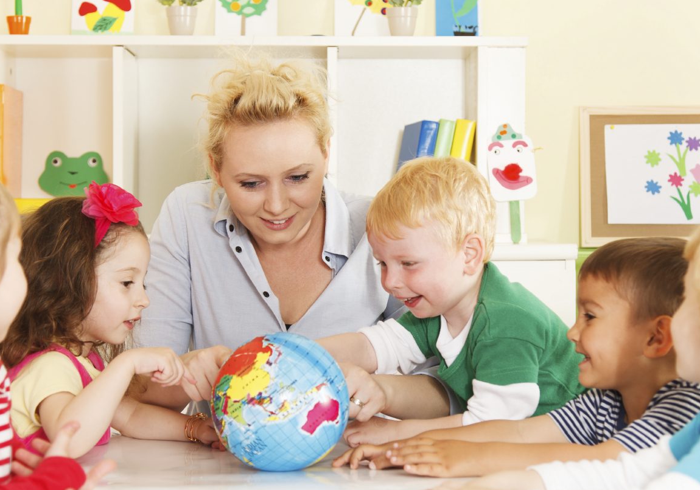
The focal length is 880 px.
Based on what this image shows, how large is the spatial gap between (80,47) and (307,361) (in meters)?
2.24

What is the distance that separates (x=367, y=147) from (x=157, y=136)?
2.67ft

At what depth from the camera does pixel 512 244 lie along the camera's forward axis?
10.3 feet

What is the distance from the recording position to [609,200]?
3451 millimetres

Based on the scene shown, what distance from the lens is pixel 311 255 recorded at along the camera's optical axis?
2153mm

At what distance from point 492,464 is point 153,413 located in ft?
2.25

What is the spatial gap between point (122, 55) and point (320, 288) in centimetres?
144

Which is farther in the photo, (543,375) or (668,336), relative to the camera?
(543,375)

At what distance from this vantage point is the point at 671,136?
344 centimetres

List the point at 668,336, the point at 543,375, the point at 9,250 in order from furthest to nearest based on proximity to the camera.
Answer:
the point at 543,375 → the point at 668,336 → the point at 9,250

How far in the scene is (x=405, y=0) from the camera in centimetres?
314

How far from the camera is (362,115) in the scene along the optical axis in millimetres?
3401

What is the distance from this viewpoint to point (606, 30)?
342cm

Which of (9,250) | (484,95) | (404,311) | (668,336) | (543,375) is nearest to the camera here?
(9,250)

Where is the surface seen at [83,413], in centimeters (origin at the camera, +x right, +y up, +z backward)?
(-42, -26, -138)

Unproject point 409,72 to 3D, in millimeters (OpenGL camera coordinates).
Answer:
(232, 668, -3404)

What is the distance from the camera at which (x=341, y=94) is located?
337 cm

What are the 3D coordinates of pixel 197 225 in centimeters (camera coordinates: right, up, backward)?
(-37, 5, -214)

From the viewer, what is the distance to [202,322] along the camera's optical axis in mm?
2160

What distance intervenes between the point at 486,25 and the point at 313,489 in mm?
2489

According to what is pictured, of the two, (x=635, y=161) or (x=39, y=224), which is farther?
(x=635, y=161)

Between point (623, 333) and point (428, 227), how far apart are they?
1.34ft

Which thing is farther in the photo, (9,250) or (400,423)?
(400,423)
